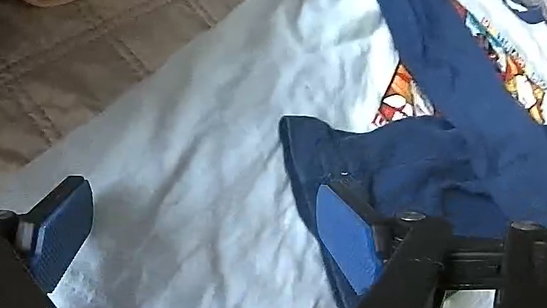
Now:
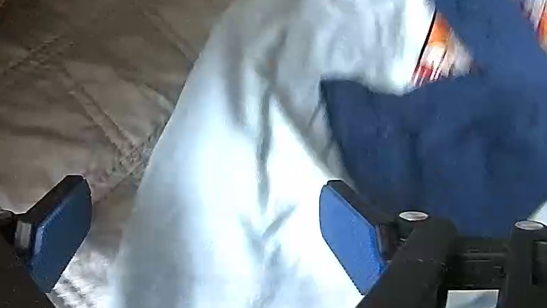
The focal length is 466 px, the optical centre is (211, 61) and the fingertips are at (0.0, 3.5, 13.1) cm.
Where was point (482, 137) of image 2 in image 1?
[440, 184]
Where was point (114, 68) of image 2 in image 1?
[76, 94]
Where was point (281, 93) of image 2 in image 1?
[240, 128]
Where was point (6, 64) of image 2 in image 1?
out of view
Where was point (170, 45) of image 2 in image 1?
[133, 75]
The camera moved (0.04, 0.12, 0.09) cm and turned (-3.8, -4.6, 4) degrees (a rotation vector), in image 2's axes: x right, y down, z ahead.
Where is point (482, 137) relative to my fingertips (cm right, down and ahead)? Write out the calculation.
In image 1: (440, 184)
Lens distortion: too large to triangulate
Depth by eye ~ 21.0 cm
Right of the camera ~ 14.1 cm
Down from the camera ~ 4.0 cm
Offset = (right, down, depth) - fingertips = (14.1, 4.0, 21.0) - (0.0, 3.5, 13.1) = (14.1, 0.5, 7.9) cm
Is that point where the fingertips would close? no
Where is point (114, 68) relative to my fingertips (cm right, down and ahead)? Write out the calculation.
In image 1: (76, 94)
Lens distortion: small
With the camera's turn undone = (76, 94) rotated by (3.8, 4.6, -4) degrees = (118, 71)
Parallax in x = 118 - 114 = 4 px, too small to triangulate
Depth by eye ~ 17.0 cm
Right of the camera = (x - centre x) * depth / focal length = (114 - 211) * 17.0 / 466 = -3.5 cm
Down from the camera = (y - centre y) * depth / focal length = (68 - 61) * 17.0 / 466 = 0.3 cm
Offset = (right, down, depth) - fingertips = (-3.5, 0.3, 17.0) - (0.0, 3.5, 13.1) = (-3.5, -3.2, 3.9) cm
Is that point where the fingertips would close? no
